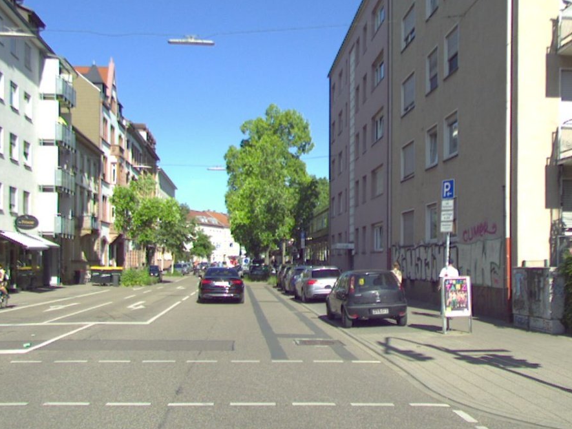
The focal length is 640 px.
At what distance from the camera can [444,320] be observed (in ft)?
57.7

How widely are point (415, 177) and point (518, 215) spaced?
9.50m

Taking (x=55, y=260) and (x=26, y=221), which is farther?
(x=55, y=260)

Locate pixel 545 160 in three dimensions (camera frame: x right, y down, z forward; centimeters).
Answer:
(657, -131, 1633)

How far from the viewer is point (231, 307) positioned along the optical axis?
2416cm

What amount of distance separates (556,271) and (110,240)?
170 ft

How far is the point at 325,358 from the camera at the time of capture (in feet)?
35.7

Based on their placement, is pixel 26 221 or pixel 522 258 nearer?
pixel 522 258

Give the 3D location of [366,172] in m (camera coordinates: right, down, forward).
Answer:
(4.42, -2.19, 35.31)

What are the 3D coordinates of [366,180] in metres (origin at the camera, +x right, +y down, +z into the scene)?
(4.41, -1.76, 35.18)

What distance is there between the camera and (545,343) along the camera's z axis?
12282 millimetres

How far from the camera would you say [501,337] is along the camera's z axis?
43.8 feet

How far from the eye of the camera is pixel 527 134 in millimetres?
16373

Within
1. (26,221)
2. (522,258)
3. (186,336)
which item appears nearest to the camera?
(186,336)

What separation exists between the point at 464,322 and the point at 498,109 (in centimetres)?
567

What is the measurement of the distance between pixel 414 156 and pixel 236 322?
11693mm

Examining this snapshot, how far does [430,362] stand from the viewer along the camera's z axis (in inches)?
411

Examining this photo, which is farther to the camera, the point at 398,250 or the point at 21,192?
the point at 21,192

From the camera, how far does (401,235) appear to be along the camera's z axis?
27782mm

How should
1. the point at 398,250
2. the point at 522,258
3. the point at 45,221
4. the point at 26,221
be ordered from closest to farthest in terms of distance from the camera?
the point at 522,258, the point at 398,250, the point at 26,221, the point at 45,221

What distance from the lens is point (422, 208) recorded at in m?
24.7

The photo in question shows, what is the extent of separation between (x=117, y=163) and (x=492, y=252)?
4860cm

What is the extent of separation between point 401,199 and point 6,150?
20.8 metres
